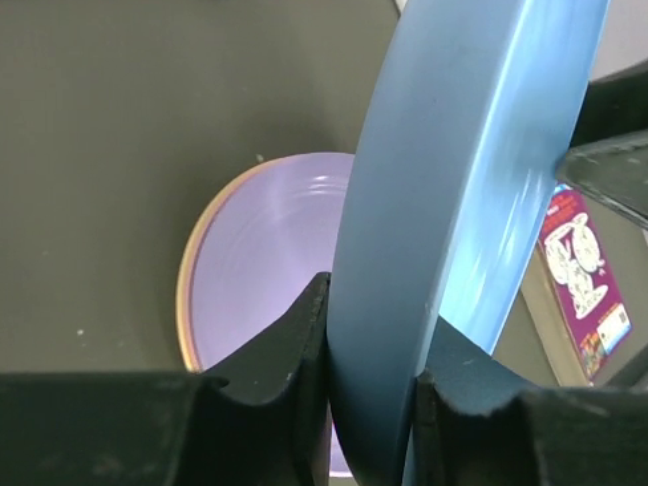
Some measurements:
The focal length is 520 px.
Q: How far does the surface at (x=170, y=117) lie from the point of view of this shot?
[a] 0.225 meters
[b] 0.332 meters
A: [b] 0.332 meters
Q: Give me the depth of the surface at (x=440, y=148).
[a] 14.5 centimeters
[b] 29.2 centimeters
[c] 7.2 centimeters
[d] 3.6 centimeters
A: [c] 7.2 centimeters
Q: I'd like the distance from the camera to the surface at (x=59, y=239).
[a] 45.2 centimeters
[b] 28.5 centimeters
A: [b] 28.5 centimeters
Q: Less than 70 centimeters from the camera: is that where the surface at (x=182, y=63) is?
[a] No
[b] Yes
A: [b] Yes
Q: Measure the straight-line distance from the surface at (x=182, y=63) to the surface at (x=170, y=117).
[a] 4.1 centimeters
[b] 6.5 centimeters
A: [a] 4.1 centimeters
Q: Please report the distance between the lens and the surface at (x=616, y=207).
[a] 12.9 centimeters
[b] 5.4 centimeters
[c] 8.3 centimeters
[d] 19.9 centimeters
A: [d] 19.9 centimeters
